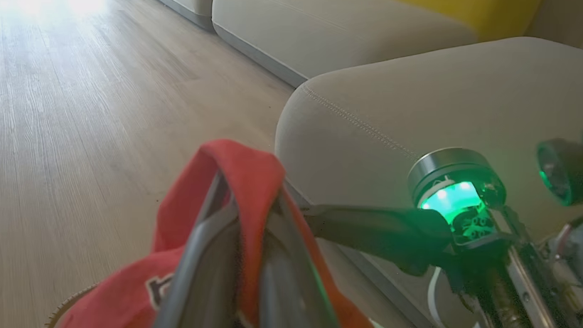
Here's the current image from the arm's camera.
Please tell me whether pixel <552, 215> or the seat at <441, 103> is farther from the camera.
The seat at <441, 103>.
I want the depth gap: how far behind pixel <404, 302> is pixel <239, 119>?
57 cm.
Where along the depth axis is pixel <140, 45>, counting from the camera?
167 cm.
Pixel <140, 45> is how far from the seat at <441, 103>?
155 cm.
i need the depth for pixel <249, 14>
150 cm.
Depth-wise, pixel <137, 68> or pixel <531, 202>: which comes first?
Pixel <531, 202>.
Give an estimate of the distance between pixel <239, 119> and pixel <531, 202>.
92 cm.
